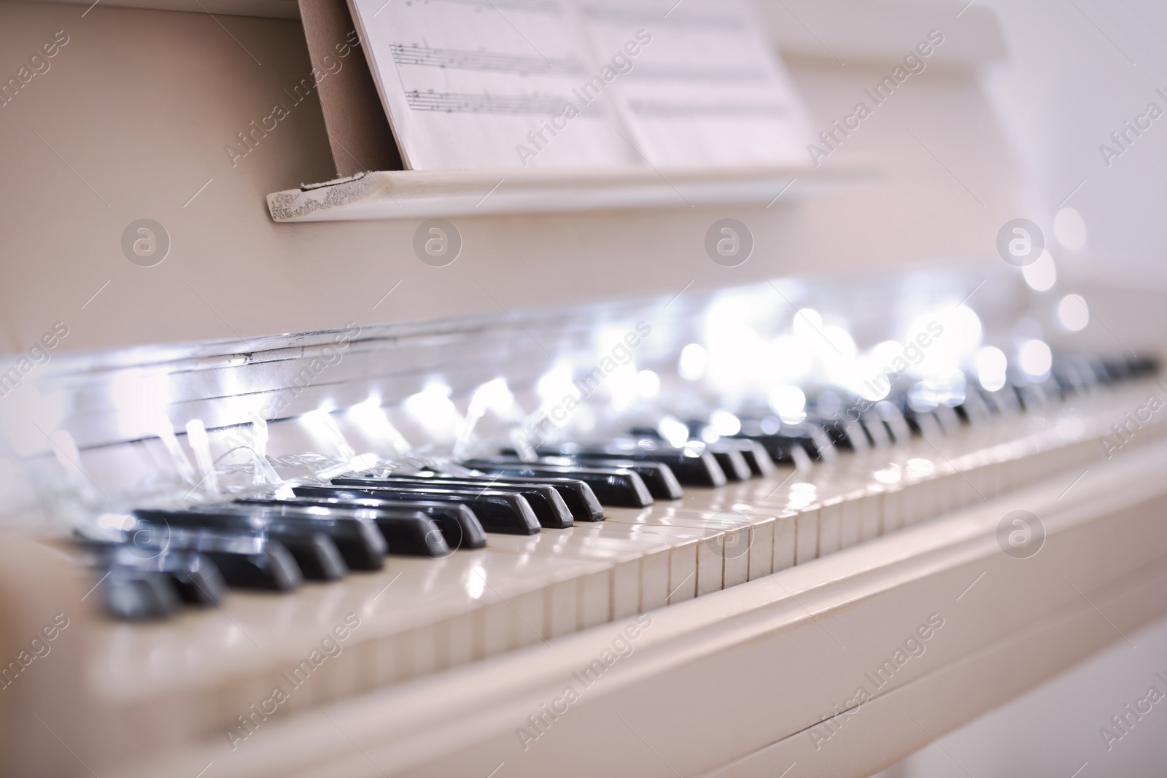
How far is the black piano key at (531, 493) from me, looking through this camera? 47.2 centimeters.
